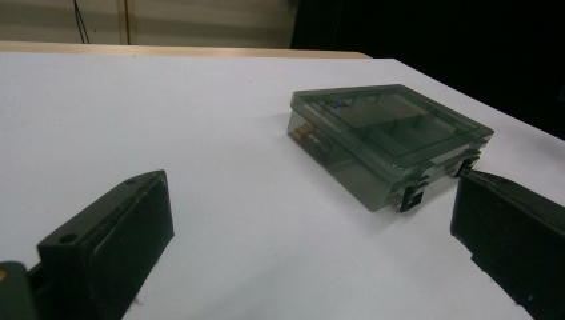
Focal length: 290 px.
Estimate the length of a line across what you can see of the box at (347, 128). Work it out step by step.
Actual size ≈ 17.2 cm
Opposite edges: (292, 101), (443, 175)
Size in the image = √((443 - 292)² + (175 - 101)²) = 168 px
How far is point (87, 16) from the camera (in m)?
1.205
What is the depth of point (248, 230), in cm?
19.8
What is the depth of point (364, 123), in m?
0.279
